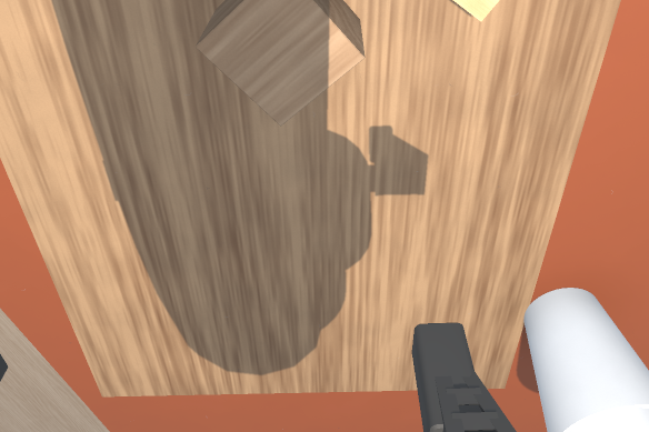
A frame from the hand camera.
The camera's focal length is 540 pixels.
From the lens, the cup is about 13 inches away.
The Euclidean distance from the gripper fingertips to pixel <202, 168> is 9 inches.
Projected onto the approach axis, the distance from the fingertips to the cube at <283, 34> comes to 6 inches.
Along the tool axis, pixel <13, 2> sits beyond the tool tip by 8 inches.
Taken left-right from the claw, the cup is located 7 inches right.
The left-right offset of pixel <13, 2> with respect to the end effector is 5 inches left.
